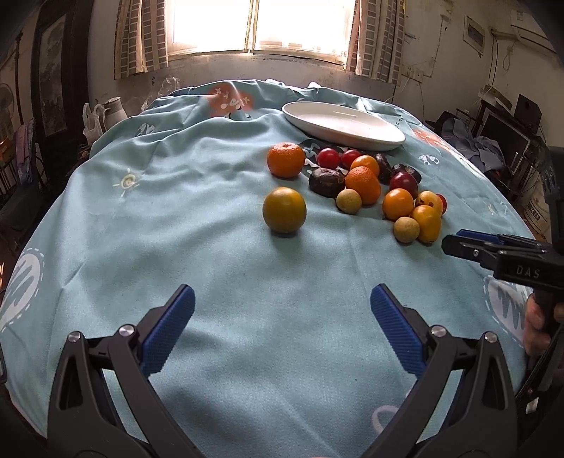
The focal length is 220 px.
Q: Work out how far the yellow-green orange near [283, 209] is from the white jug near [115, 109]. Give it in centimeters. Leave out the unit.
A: 100.8
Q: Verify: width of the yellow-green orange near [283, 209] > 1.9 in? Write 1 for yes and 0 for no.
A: 0
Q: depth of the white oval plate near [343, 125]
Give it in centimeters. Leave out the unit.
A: 43.1
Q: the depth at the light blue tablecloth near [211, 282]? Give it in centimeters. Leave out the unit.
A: 14.9
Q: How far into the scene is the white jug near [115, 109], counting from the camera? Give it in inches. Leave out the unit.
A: 25.4
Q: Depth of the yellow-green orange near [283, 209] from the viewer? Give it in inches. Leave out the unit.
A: 6.9
